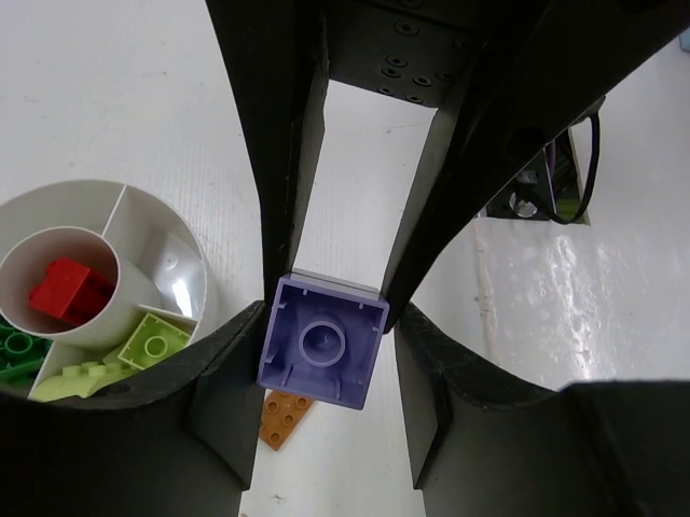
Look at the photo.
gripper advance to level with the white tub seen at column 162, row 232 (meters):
0.154
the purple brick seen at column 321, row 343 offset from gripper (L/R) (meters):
0.002 left
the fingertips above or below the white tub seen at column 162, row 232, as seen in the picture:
below
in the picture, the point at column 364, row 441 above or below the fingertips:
below
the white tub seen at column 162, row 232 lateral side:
left
